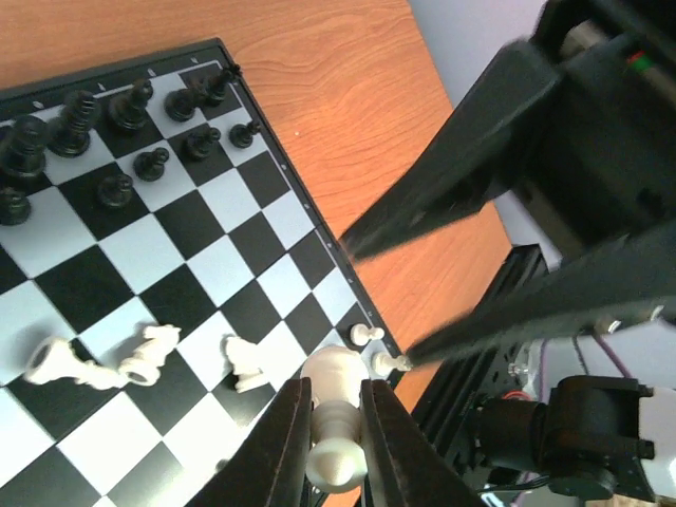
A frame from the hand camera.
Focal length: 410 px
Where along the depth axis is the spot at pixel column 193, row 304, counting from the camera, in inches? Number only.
8.9
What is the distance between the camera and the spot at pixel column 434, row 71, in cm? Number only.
49.7
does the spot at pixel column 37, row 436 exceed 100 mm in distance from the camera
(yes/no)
yes
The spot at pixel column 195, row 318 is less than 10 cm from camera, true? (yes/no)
no
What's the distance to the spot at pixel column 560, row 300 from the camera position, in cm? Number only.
10.1
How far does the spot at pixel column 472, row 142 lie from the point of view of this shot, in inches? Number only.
4.5
